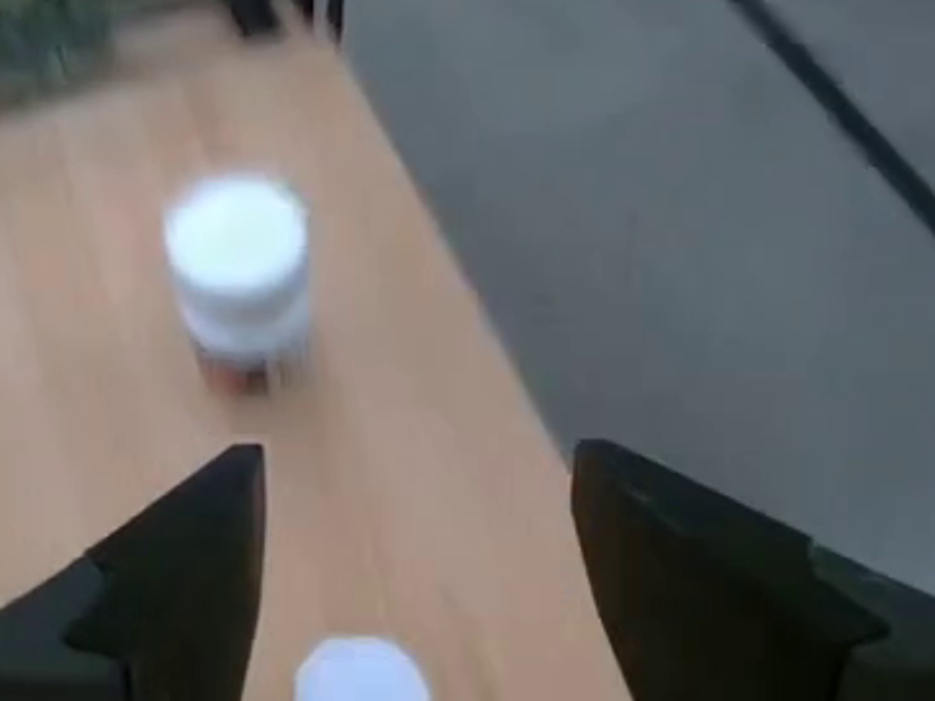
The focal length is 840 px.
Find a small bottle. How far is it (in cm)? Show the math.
Location: (237, 224)
Edges: (174, 286), (305, 281)
Size in pixels = √((305 - 174)² + (286 - 281)²) = 131 px
Physical size ≈ 3.1 cm
Depth = focal length · physical size / size in pixels = 840 · 3.1 / 131 = 19.9 cm
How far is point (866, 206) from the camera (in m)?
1.302
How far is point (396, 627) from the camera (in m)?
0.222
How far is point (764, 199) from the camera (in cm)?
130.7
